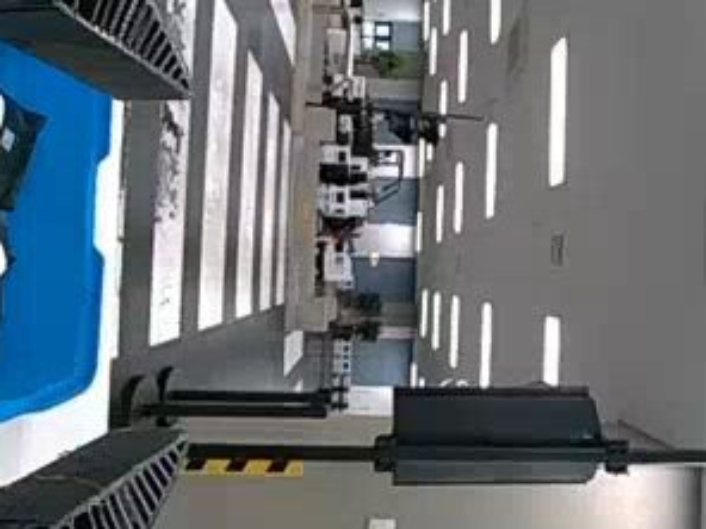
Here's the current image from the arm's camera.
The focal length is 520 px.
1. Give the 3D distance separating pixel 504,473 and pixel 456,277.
Best guess: 627 cm.
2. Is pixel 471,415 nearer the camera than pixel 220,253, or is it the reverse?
Pixel 471,415, by the look of it.
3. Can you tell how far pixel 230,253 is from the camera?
Pixel 230,253 sits about 384 cm away.
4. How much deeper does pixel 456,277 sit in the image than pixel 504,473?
About 615 cm.
